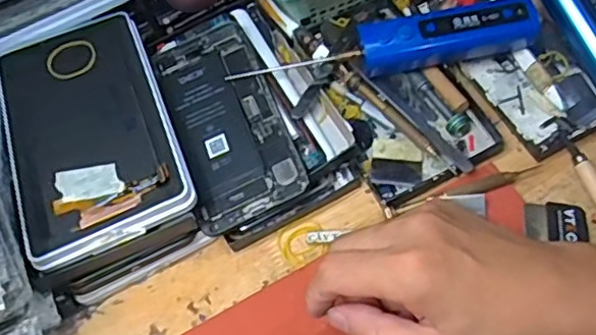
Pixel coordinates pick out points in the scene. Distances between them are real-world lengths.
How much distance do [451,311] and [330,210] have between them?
15.1cm

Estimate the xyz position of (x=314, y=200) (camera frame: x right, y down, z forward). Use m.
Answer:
(0.012, 0.022, 0.431)

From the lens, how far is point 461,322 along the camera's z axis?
29.8cm

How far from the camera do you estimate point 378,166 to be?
0.430 metres

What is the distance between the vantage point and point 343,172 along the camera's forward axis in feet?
1.429

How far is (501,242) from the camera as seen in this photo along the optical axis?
0.322 m

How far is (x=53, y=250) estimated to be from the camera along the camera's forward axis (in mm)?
385

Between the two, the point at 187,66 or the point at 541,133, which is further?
the point at 187,66

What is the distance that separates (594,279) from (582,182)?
0.360 feet

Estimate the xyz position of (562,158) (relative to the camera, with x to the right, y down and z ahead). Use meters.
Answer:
(0.180, -0.006, 0.403)

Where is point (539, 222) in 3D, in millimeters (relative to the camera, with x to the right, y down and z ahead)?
(157, 36, 390)

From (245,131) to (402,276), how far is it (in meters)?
0.178

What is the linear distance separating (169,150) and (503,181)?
220mm

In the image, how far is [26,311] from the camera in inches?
15.23

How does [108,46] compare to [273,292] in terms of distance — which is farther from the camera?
[108,46]

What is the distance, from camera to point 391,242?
0.312 m

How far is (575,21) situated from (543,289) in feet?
0.721

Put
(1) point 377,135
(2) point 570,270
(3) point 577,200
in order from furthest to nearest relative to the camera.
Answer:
(1) point 377,135 → (3) point 577,200 → (2) point 570,270

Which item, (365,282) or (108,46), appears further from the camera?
(108,46)

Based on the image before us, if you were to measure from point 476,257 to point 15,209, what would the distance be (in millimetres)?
280

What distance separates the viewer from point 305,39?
1.573 ft

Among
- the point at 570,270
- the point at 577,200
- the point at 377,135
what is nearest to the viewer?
the point at 570,270

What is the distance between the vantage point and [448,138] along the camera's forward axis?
1.431 ft
